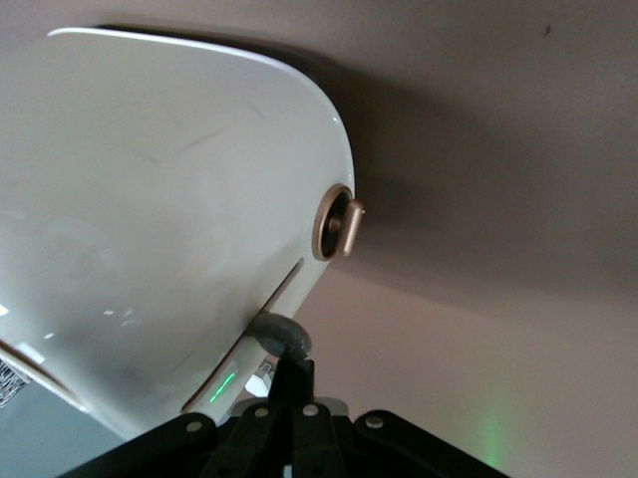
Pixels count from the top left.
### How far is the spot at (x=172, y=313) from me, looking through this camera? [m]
About 0.12 metres

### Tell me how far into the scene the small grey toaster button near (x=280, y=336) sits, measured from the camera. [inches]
About 6 inches

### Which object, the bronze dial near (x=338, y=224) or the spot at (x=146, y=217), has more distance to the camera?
The bronze dial near (x=338, y=224)

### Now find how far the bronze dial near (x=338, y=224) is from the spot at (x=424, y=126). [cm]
About 6 centimetres

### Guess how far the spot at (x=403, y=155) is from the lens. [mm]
About 199 millimetres

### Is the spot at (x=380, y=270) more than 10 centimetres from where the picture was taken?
Yep

